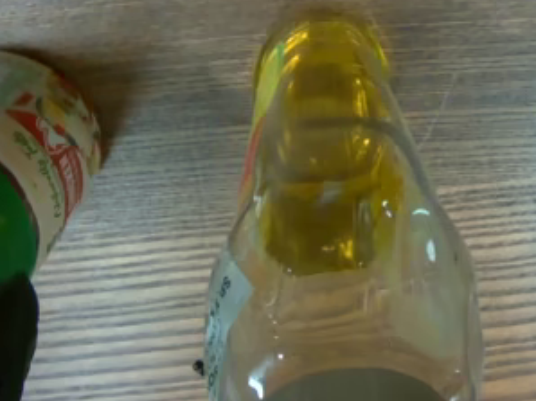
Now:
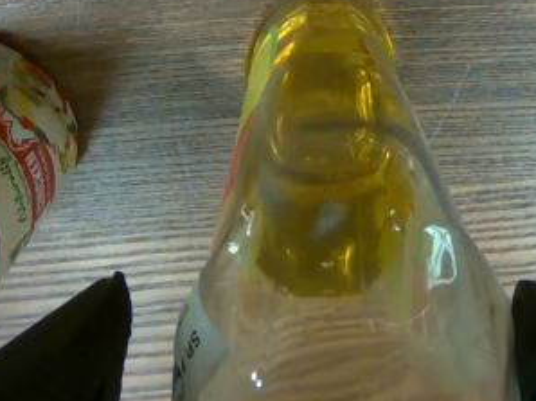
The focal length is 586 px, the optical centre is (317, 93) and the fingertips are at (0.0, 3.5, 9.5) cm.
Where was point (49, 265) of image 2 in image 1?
[73, 263]
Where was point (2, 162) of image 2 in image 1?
[41, 164]
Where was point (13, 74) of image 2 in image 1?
[47, 87]
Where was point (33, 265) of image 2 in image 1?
[58, 263]
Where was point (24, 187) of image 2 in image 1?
[58, 187]
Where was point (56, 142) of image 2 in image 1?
[84, 148]
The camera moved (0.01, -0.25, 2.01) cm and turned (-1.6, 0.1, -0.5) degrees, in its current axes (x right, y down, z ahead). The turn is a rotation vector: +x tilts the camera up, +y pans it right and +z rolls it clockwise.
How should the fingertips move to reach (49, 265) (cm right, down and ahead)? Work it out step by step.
Match in image 1: (73, 263)
Lens distortion: small
Corrected for the turn = (73, 263) rotated by (1.6, -0.1, 0.5) degrees = (72, 243)
Shift in x = 72 - 49 = 23 px
Pixels from centre = 72 - 317 = -245 px
Depth = (focal length * move right - pixels from centre * move ahead) / shift = (586 * 0.01 - (-245) * 2.01) / 23 = (5.86 - (-492.45)) / 23 = 498.31 / 23 = 21.7 cm
Right of the camera = (x - centre x) * depth / focal length = (49 - 317) * 21.7 / 586 = -9.9 cm
Down from the camera = (y - centre y) * depth / focal length = (265 - 93) * 21.7 / 586 = 6.4 cm
Offset = (right, down, depth) - fingertips = (-9.9, 6.4, 21.7) - (0.0, 3.5, 9.5) = (-9.9, 2.9, 12.2) cm
Between the fingers? no
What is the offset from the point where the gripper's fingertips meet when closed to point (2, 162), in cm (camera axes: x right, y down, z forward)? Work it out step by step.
Match in image 1: (41, 164)
Lens distortion: small
Corrected for the turn = (41, 164) rotated by (1.6, -0.1, 0.5) degrees = (40, 145)
Shift in x = 40 - 2 = 38 px
Pixels from centre = 40 - 317 = -277 px
Depth = (focal length * move right - pixels from centre * move ahead) / shift = (586 * 0.01 - (-277) * 2.01) / 38 = (5.86 - (-556.77)) / 38 = 562.63 / 38 = 14.8 cm
Right of the camera = (x - centre x) * depth / focal length = (2 - 317) * 14.8 / 586 = -8.0 cm
Down from the camera = (y - centre y) * depth / focal length = (162 - 93) * 14.8 / 586 = 1.7 cm
Offset = (right, down, depth) - fingertips = (-8.0, 1.7, 14.8) - (0.0, 3.5, 9.5) = (-8.0, -1.8, 5.3) cm
Between the fingers? no
